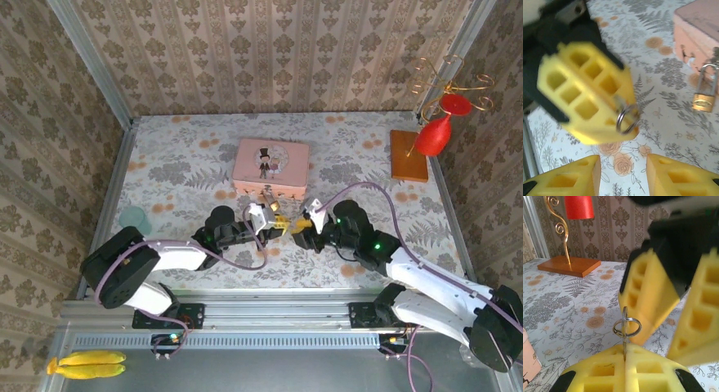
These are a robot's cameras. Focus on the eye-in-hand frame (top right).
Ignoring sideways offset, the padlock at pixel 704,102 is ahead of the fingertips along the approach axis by 15.2 centimeters.
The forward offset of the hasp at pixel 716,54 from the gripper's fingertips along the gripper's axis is 16.3 centimeters.
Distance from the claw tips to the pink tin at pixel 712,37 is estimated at 22.3 centimeters.
